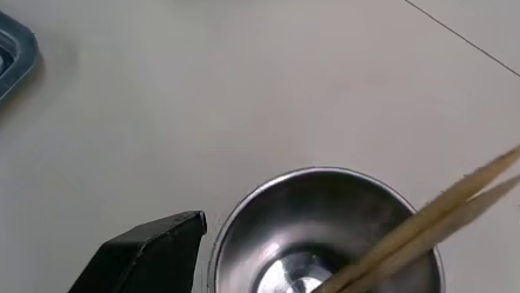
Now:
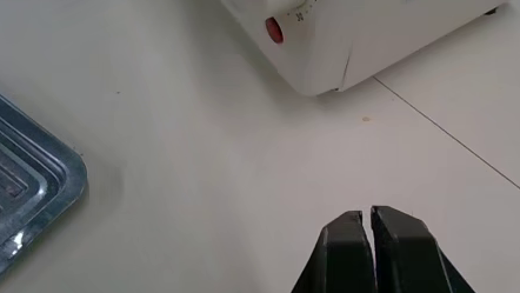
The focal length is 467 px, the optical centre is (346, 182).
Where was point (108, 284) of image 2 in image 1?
[74, 149]
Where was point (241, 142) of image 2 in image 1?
[192, 14]
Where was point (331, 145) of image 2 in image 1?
[281, 12]
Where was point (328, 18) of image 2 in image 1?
out of view
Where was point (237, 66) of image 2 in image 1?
out of view
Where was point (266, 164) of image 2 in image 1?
[218, 33]
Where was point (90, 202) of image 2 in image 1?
[48, 78]
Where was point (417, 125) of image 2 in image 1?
out of view
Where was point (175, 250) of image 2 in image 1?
[135, 116]
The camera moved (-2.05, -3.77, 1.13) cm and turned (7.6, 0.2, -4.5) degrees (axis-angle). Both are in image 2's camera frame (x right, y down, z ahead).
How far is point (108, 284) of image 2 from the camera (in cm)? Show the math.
Same point in image 1: (74, 149)
Lens distortion: small
Without the rotation = (74, 149) rotated by (-7.6, -0.2, 4.5) degrees = (74, 190)
Disparity in y = 190 - 284 = -94 px
Pixels from centre = 190 - 182 = 8 px
Depth = (focal length * move down - pixels from centre * move ahead) / disparity = (467 * (-3.77) - 8 * 1.13) / (-94) = (-1760.59 - 9.04) / (-94) = -1769.63 / (-94) = 18.8 cm
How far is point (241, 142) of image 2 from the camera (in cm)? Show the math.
Same point in image 1: (192, 14)
Lens distortion: small
Without the rotation = (192, 14) rotated by (-7.6, -0.2, 4.5) degrees = (207, 70)
Disparity in y = 70 - 142 = -72 px
Pixels from centre = 70 - 182 = -112 px
Depth = (focal length * move down - pixels from centre * move ahead) / disparity = (467 * (-3.77) - (-112) * 1.13) / (-72) = (-1760.59 - (-126.56)) / (-72) = -1634.03 / (-72) = 22.7 cm
